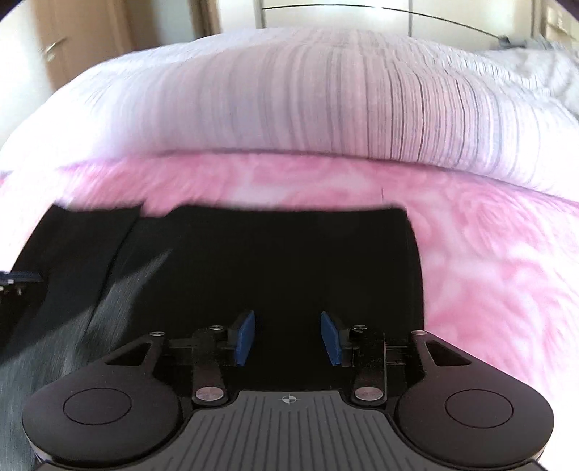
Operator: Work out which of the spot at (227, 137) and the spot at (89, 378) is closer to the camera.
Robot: The spot at (89, 378).
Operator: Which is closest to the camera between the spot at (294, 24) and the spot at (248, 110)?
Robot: The spot at (248, 110).
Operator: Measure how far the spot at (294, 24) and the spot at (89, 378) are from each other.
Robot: 174.2 centimetres.
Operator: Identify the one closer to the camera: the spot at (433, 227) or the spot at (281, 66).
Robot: The spot at (433, 227).
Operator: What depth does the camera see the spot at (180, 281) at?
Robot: 17.0 centimetres.
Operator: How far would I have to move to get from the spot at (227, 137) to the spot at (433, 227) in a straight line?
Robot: 25.1 centimetres.
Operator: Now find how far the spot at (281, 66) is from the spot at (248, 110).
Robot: 6.8 centimetres.
